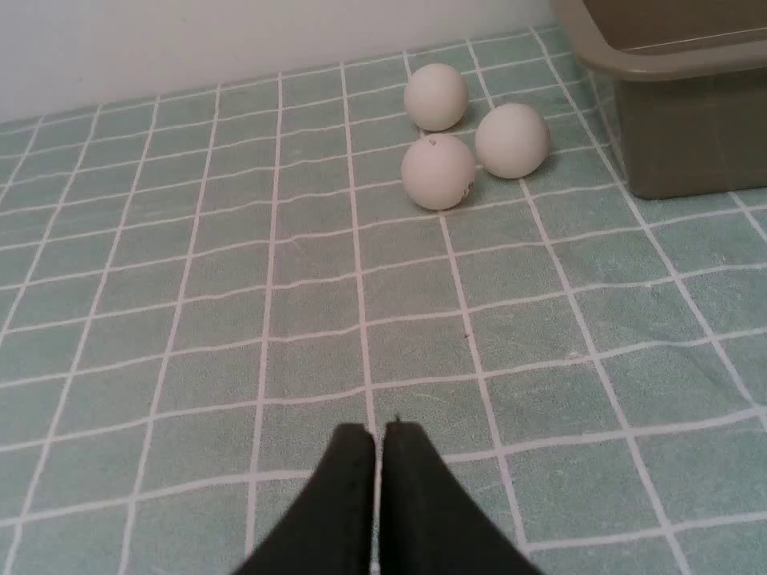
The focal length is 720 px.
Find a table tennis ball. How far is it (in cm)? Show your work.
Position in the image: (513, 136)
Edges: (480, 159), (544, 122)
Apparent size = √((544 - 480)² + (159 - 122)²) = 74 px
Physical size ≈ 3.9 cm
Distance from the camera = focal length · physical size / apparent size = 720 · 3.9 / 74 = 37.9 cm
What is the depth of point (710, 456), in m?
0.254
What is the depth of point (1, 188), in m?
0.489
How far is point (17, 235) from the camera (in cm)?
44.0
